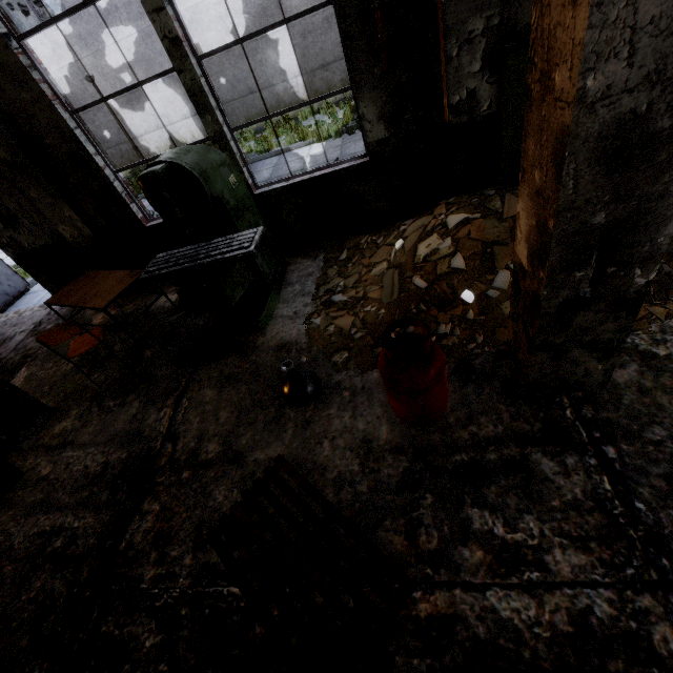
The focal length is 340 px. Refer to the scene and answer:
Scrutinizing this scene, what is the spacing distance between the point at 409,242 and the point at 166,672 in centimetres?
426

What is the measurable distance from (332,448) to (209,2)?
14.6 metres

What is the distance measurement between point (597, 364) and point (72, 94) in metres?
18.4

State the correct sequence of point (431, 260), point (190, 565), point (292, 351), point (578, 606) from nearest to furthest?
point (578, 606)
point (190, 565)
point (431, 260)
point (292, 351)

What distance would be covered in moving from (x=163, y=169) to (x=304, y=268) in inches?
88.7

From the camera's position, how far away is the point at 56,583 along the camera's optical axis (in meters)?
2.77

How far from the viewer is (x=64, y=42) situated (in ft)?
38.4

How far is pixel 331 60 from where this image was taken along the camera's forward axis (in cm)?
1161

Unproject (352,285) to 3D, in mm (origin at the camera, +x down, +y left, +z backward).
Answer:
(-657, -210, -4332)

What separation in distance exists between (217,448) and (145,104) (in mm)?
15180

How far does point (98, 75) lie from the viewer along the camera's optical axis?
12.3m

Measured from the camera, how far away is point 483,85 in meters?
3.70

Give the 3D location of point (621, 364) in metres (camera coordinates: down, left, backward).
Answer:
(0.22, -2.24, -2.64)

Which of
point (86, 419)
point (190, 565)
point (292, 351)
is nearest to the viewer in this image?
point (190, 565)

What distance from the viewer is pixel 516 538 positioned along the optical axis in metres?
2.08

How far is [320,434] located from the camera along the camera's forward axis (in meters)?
3.00

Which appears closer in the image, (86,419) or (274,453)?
(274,453)

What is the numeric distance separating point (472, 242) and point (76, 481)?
4.74 meters

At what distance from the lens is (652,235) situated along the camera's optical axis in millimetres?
1657

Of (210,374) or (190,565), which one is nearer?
(190,565)

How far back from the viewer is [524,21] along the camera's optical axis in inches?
137

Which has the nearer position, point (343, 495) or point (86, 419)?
point (343, 495)

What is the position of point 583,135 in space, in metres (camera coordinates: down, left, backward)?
(-0.82, -1.01, -1.37)
